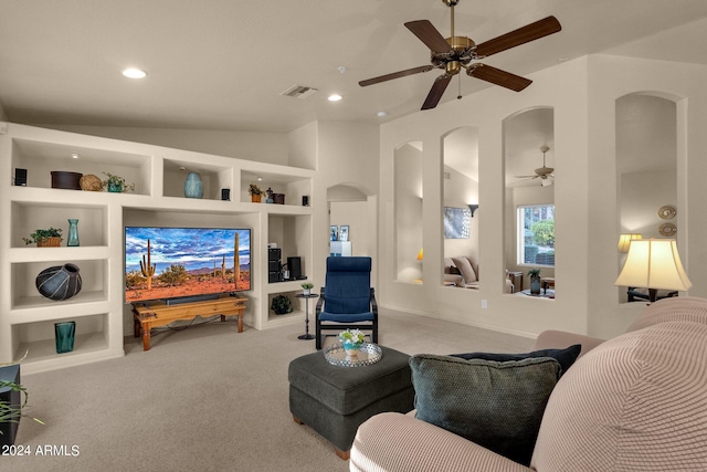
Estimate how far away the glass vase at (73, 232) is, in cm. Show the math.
Opposite edges: (73, 218), (73, 246)
Actual size ≈ 30.2 cm
Size in pixels = 246 - 218 = 28 px
Focal length ≈ 370 px
Distance = focal length * actual size / size in pixels = 370 * 30.2 / 28 = 399.1 cm
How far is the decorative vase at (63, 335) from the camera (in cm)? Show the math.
Opposite edges: (65, 321), (64, 353)
Actual size ≈ 31.8 cm
Size in pixels = sqrt((65 - 64)^2 + (353 - 321)^2) = 32 px
Distance = focal length * actual size / size in pixels = 370 * 31.8 / 32 = 367.7 cm
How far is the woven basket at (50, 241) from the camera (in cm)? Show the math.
Opposite edges: (36, 242), (62, 241)
Actual size ≈ 25.7 cm
Size in pixels = sqrt((62 - 36)^2 + (242 - 241)^2) = 26 px
Distance = focal length * actual size / size in pixels = 370 * 25.7 / 26 = 365.7 cm
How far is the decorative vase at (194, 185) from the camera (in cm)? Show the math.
Opposite edges: (193, 172), (193, 198)
Actual size ≈ 33.4 cm
Size in pixels = 198 - 172 = 26 px
Distance = focal length * actual size / size in pixels = 370 * 33.4 / 26 = 475.3 cm
